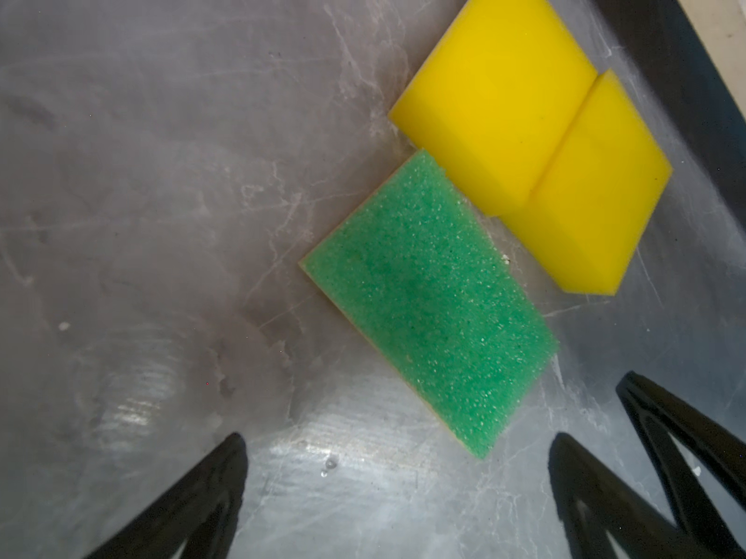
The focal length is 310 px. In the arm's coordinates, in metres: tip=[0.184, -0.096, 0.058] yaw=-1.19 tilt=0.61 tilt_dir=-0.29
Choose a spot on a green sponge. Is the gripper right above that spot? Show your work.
Green sponge: at (409, 266)
Spot straight below the gripper: (351, 396)
Gap right in the picture ≈ 0.018 m
Gap up in the picture ≈ 0.054 m
Picture right, in the arm's axes = (cos(yaw), sin(yaw)) = (cos(-1.19), sin(-1.19)) = (0.372, -0.928)
Picture up, in the arm's axes = (-sin(yaw), cos(yaw)) = (0.928, 0.372)
Move = gap right · picture right + gap up · picture up = 0.018 · (0.372, -0.928) + 0.054 · (0.928, 0.372) = (0.057, 0.003) m
Target = tip + move = (0.184, -0.096) + (0.057, 0.003) = (0.241, -0.093) m
Length of the move = √(0.057² + 0.003²) = 0.057 m
Lined up (within 0.02 m)? 0.057 ≥ 0.02, so no
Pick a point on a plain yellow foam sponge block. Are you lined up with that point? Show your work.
Plain yellow foam sponge block: at (493, 98)
Spot straight below the gripper: (351, 396)
Gap right in the picture ≈ 0.056 m
Gap up in the picture ≈ 0.123 m
Picture right, in the arm's axes = (cos(yaw), sin(yaw)) = (cos(-1.19), sin(-1.19)) = (0.372, -0.928)
Picture up, in the arm's axes = (-sin(yaw), cos(yaw)) = (0.928, 0.372)
Move = gap right · picture right + gap up · picture up = 0.056 · (0.372, -0.928) + 0.123 · (0.928, 0.372) = (0.135, -0.006) m
Target = tip + move = (0.184, -0.096) + (0.135, -0.006) = (0.319, -0.102) m
Length of the move = √(0.135² + (-0.006)²) = 0.135 m
Lined up (within 0.02 m)? 0.135 ≥ 0.02, so no
